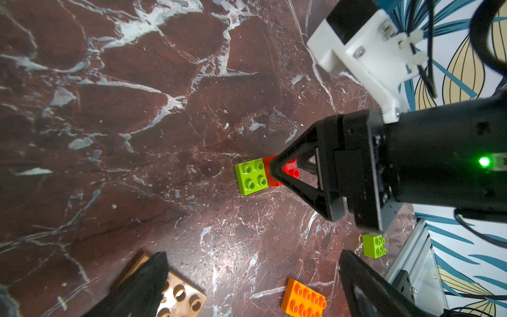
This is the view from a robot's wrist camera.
Input: The orange oblong brick near <303, 303> is the goal: which vertical direction on screen gets the lime green square brick near <250, 173> there?
Output: Down.
Input: In what sideways direction, relative to this photo, does the orange oblong brick near <303, 303> have to be moved to line up with the gripper?
Output: Left.
